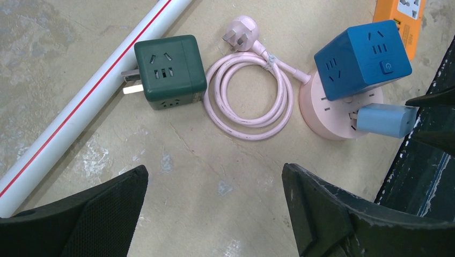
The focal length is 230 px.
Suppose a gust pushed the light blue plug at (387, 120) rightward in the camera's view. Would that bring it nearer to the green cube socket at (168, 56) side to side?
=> no
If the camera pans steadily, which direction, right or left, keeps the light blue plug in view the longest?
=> right
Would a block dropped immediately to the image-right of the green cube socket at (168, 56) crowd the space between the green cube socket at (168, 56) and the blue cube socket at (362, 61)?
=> yes
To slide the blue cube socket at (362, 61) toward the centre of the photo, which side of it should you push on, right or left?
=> right
